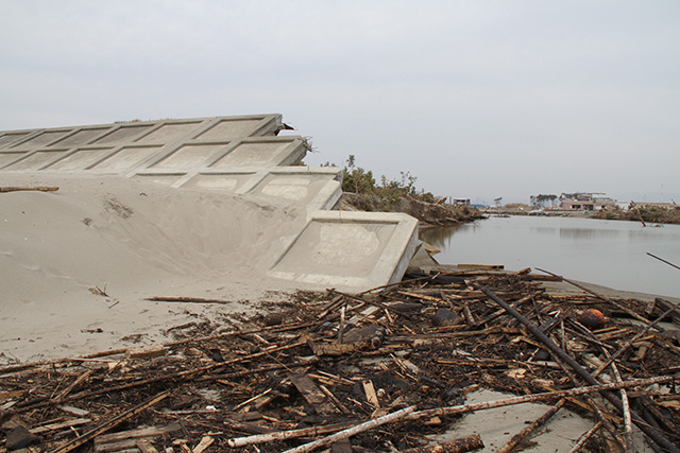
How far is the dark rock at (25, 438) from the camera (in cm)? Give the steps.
Opposite edges: (5, 446), (40, 439)
Real size ~ 24.0 cm
Size in the image = sqrt((40 - 5)**2 + (446 - 439)**2) = 36 px
Focal length ~ 460 px
Depth = focal length * real size / size in the image = 460 * 24.0 / 36 = 306.7 cm
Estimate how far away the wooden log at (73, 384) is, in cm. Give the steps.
Opposite edges: (56, 400), (92, 369)
Real size ~ 40.5 cm
Size in the image = sqrt((92 - 56)**2 + (400 - 369)**2) = 48 px
Depth = focal length * real size / size in the image = 460 * 40.5 / 48 = 388.1 cm
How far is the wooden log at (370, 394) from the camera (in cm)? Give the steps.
Opposite edges: (367, 380), (375, 409)
Real size ~ 27.1 cm
Size in the image = sqrt((375 - 367)**2 + (409 - 380)**2) = 30 px
Depth = focal length * real size / size in the image = 460 * 27.1 / 30 = 415.5 cm
